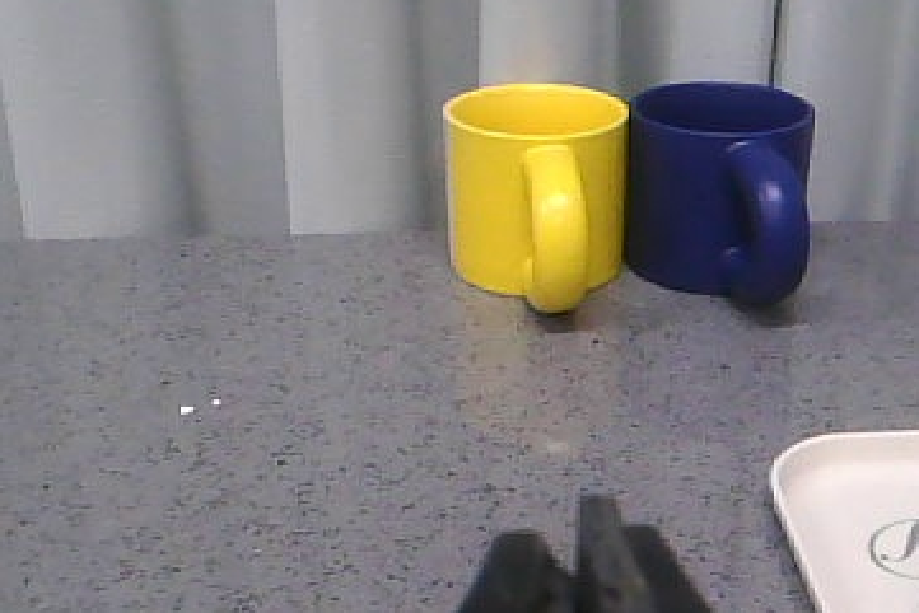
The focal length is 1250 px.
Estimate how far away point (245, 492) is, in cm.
45.2
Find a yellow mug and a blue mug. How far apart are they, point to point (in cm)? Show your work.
Yellow mug: pixel (535, 148), depth ≈ 56.4 cm
Blue mug: pixel (716, 220), depth ≈ 58.4 cm
Gap across the image ≈ 8.9 cm
Depth gap = 58.4 − 56.4 = 2.0 cm
Straight-line distance = √(gap across the image² + depth gap²) = √(8.9² + 2.0²) = 9.1 cm
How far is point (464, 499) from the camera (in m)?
0.447
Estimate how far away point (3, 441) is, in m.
0.482
